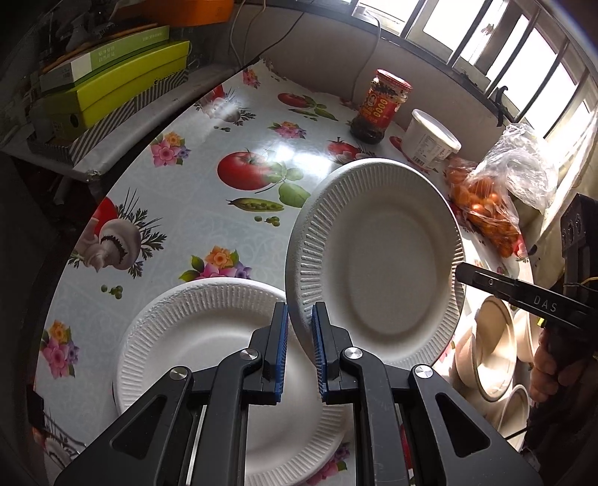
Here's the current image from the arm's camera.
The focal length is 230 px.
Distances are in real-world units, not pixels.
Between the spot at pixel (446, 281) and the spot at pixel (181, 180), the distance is 11.2 inches.
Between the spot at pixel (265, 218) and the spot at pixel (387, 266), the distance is 5.0 inches.
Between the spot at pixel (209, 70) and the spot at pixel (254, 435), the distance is 26.8 inches.
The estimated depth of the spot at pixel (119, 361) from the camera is 4.3 inches.
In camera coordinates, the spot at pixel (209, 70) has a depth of 16.3 inches.
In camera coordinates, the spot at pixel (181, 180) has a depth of 8.8 inches.
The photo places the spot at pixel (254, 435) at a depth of 5.0 inches.
